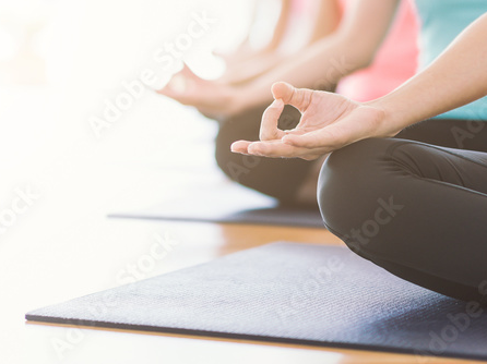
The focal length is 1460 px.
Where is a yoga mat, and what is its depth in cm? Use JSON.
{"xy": [224, 209], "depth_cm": 248.3}
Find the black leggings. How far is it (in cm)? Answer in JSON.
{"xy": [425, 132], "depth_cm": 222.8}
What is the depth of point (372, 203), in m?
1.422
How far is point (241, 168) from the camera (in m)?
2.596
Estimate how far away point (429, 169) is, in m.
1.462
